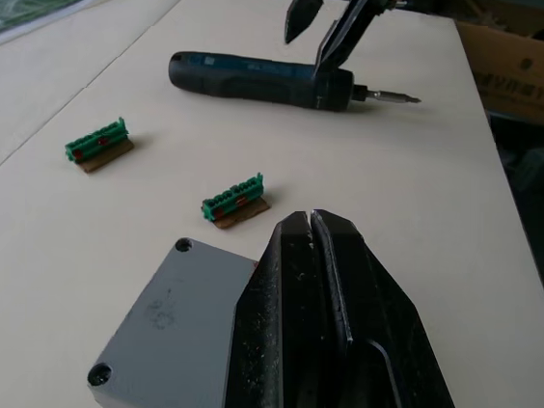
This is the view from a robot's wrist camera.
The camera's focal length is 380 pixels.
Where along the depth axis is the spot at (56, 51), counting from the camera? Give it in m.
Maybe 0.385 metres.

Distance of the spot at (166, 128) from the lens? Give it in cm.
The spot at (166, 128) sits about 31.8 centimetres away.

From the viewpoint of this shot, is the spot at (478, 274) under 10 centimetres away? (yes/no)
No

